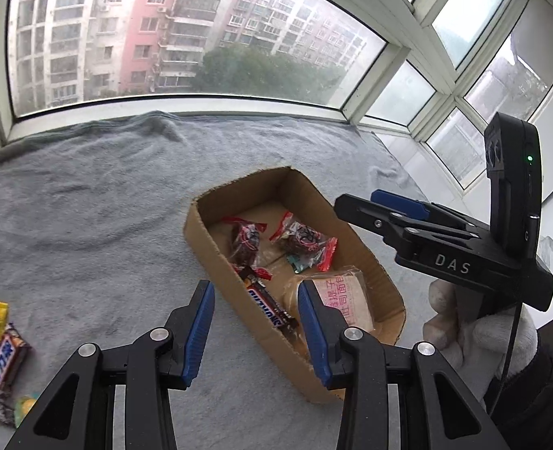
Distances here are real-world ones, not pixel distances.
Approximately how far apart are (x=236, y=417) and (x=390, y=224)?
0.22 metres

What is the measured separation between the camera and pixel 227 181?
36.2 cm

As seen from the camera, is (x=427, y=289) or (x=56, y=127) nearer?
(x=56, y=127)

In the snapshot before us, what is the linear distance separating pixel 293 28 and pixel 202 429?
641 millimetres

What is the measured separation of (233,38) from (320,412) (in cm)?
58.3

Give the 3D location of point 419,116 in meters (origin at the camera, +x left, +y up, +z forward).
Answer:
(-0.781, 0.576, 1.095)

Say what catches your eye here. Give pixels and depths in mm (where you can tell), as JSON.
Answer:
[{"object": "cardboard box", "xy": [221, 253]}, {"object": "bread packet", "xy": [336, 298], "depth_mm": 266}]

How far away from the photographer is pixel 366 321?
0.28 m

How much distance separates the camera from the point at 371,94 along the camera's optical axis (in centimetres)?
65.0

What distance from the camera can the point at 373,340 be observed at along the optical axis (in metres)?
0.07

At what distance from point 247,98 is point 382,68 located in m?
0.43

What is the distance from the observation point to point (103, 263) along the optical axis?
213mm

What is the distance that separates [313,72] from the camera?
1.763ft

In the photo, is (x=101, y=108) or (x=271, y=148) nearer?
(x=101, y=108)

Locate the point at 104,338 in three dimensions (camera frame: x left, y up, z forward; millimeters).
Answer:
(158, -108, 176)

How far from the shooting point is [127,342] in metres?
0.18

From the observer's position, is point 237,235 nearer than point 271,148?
Yes

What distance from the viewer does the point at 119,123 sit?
323mm
